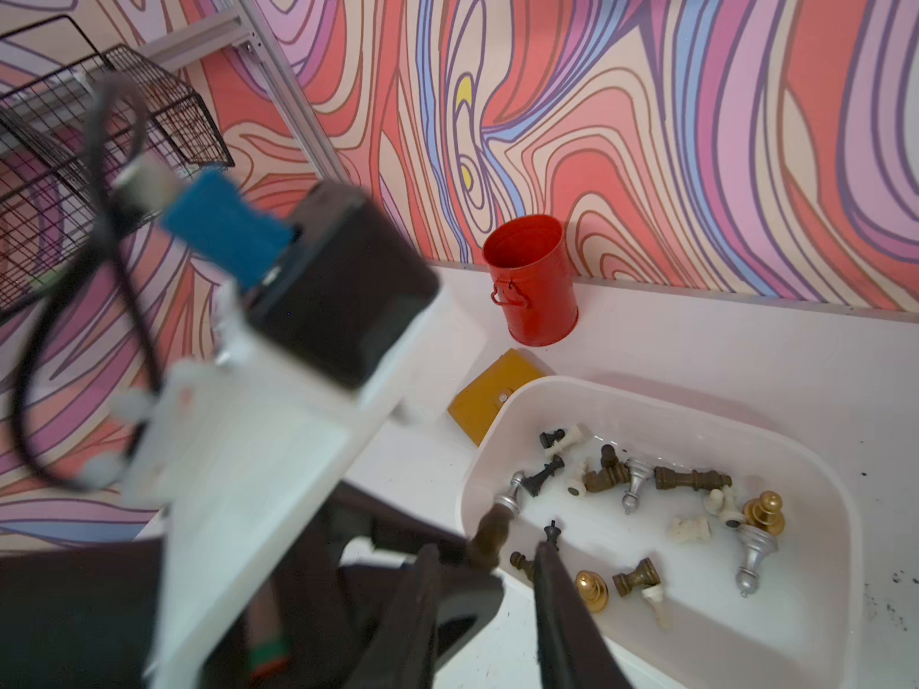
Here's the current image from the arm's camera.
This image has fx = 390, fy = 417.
When the red cup is the comparison point, does the small white pawn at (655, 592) sit closer to the camera or farther from it?
Options: closer | farther
closer
On screen, relative to the red cup, is the small white pawn up or down?
Options: down | up
down
Is the small white pawn right or left of the gripper's fingertips from this viewpoint?
Options: left | right
right
To line up with the red cup, should the gripper sidestep left or right?
Options: left | right
right
